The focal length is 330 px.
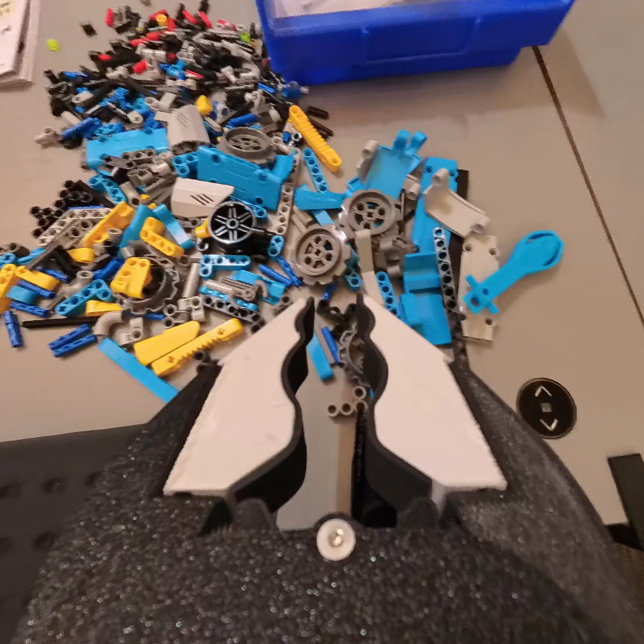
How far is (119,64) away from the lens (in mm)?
276

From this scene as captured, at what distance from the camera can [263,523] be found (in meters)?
0.056

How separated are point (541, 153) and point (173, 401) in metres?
0.294

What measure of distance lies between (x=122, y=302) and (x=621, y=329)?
31.3 cm

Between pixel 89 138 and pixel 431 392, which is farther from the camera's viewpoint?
pixel 89 138

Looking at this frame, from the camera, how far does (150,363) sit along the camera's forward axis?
0.199 m

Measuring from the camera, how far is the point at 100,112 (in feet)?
0.860

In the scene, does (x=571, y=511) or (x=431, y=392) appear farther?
(x=431, y=392)

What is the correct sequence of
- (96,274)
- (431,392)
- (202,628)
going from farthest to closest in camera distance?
(96,274)
(431,392)
(202,628)

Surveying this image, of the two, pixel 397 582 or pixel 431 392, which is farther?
pixel 431 392

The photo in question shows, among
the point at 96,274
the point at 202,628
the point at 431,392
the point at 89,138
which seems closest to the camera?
the point at 202,628

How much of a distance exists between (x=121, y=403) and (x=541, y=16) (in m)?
0.367

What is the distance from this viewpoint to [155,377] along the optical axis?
0.633 feet

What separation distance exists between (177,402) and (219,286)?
0.439ft

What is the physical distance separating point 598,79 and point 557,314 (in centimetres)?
21.4

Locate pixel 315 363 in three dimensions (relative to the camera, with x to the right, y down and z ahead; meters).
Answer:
(-0.003, 0.026, 0.191)

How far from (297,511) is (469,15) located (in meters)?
0.324

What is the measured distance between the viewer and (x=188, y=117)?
23.8 centimetres

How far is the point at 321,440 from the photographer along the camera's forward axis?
18.4 cm

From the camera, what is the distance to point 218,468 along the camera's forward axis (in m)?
0.067

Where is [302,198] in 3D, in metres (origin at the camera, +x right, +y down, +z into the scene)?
(-0.012, -0.080, 0.218)

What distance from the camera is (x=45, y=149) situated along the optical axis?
0.258 meters

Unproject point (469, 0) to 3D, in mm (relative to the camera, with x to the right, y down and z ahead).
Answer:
(98, -210, 217)
